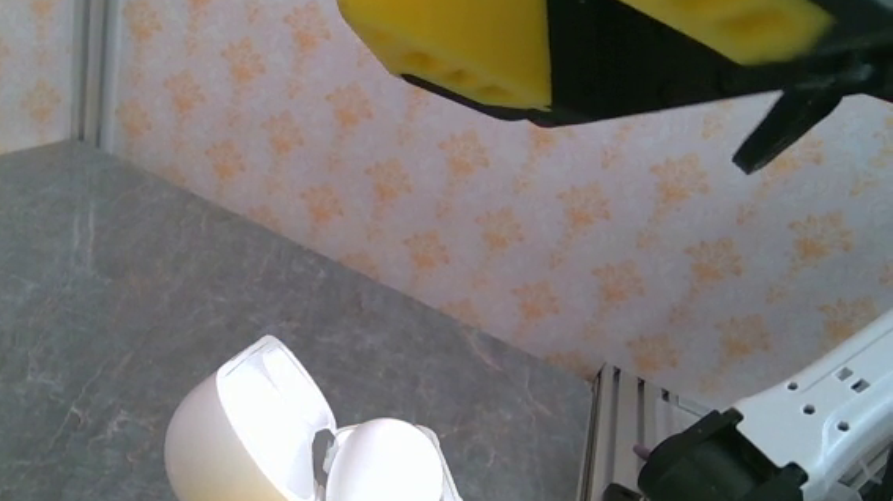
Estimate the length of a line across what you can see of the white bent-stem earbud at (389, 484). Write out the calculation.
Physical size ≈ 1.4 cm
Edge pixels: (328, 482), (441, 487)
Apparent size = √((441 − 328)² + (487 − 482)²) = 113 px
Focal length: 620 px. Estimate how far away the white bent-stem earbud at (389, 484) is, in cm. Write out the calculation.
Depth = focal length × physical size / apparent size = 620 × 1.4 / 113 = 7.7 cm
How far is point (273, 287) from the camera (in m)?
0.639
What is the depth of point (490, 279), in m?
0.728
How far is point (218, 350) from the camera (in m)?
0.532
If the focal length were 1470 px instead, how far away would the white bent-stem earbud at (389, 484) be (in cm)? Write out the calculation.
Depth = focal length × physical size / apparent size = 1470 × 1.4 / 113 = 18.2 cm
